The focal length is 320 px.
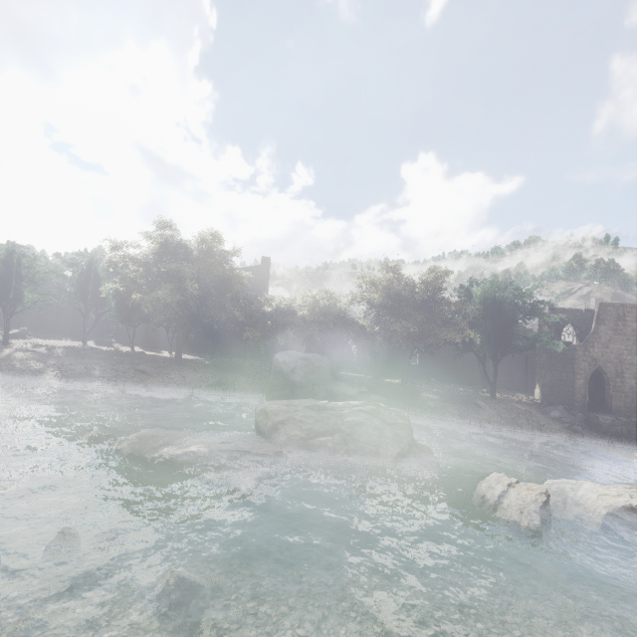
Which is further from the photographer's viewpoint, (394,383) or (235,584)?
(394,383)

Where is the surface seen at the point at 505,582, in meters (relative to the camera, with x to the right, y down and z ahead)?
(5.30, 7.50, 9.04)

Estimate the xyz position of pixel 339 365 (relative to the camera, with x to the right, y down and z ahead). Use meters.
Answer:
(2.93, 6.48, 43.66)

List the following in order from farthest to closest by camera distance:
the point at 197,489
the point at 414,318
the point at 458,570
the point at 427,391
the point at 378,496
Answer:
the point at 427,391 → the point at 414,318 → the point at 378,496 → the point at 197,489 → the point at 458,570

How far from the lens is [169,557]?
848 centimetres

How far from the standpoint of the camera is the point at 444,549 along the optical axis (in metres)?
10.3

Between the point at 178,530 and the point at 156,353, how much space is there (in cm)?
2602

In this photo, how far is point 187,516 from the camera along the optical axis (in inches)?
388

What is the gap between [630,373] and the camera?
91.6 ft

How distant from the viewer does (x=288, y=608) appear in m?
7.26

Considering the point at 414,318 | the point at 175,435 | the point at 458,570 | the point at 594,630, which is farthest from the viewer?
the point at 414,318

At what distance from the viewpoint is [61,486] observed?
1116 centimetres

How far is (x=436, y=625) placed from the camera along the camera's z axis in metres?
7.25

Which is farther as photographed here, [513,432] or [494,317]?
[494,317]

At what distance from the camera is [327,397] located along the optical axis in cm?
2323

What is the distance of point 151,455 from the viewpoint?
41.4 feet

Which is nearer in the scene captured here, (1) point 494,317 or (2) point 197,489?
(2) point 197,489

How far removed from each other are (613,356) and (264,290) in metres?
37.6

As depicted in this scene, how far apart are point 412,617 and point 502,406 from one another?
1002 inches

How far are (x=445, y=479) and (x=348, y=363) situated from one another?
89.8 feet

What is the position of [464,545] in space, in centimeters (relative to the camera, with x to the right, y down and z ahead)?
(490, 764, 1070)

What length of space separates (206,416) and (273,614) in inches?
536

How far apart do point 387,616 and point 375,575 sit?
4.53 ft
